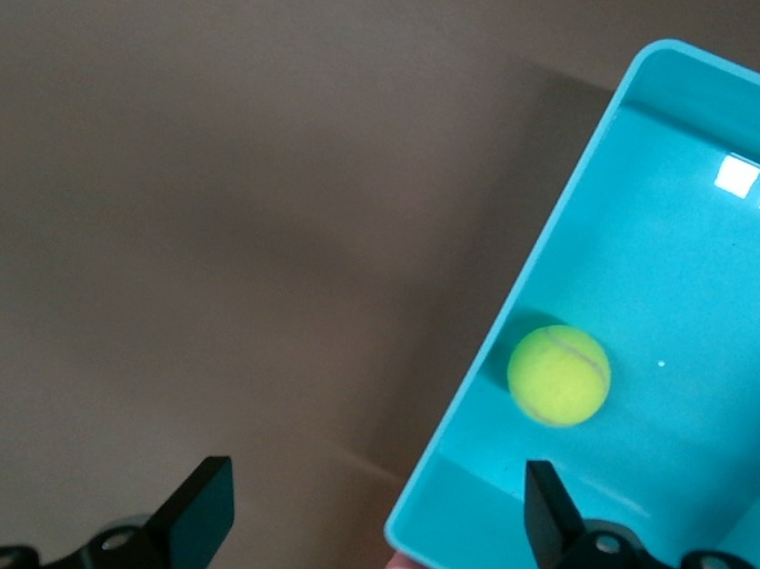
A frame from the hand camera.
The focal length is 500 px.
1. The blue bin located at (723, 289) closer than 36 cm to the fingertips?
Yes
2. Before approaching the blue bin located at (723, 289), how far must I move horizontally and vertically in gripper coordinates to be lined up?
21.2 cm right; 4.1 cm up
